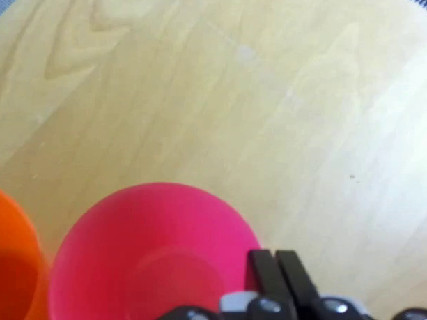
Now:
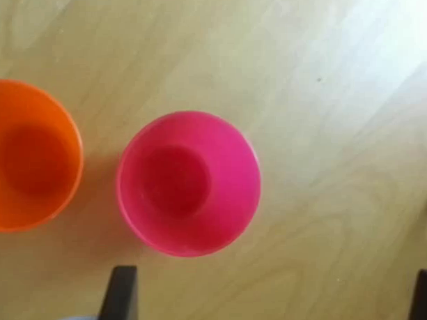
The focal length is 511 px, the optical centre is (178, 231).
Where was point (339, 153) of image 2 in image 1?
[394, 264]
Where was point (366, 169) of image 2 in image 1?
out of view
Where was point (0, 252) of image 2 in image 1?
out of view
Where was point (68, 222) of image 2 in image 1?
out of view
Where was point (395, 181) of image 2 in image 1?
out of view
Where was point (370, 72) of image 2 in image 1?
[414, 165]
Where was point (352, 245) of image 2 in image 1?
out of view
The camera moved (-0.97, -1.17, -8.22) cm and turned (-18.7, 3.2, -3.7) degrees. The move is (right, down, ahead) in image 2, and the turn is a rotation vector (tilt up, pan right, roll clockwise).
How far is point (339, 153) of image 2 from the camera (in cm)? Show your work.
Match in image 1: (394, 264)
Lens distortion: small
Without the rotation = (394, 264) rotated by (18.7, -3.2, 3.7) degrees = (369, 109)
Parallax in y = 109 − 153 = -44 px
Pixels from centre = 109 − 231 = -122 px
Depth = (focal length × move down − pixels from centre × move ahead) / parallax = (511 × (-1.17) − (-122) × (-8.22)) / (-44) = (-597.87 − 1002.84) / (-44) = -1600.71 / (-44) = 36.4 cm
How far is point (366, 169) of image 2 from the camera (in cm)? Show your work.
Match in image 1: out of view, so can't triangulate
Depth ≈ 36.2 cm
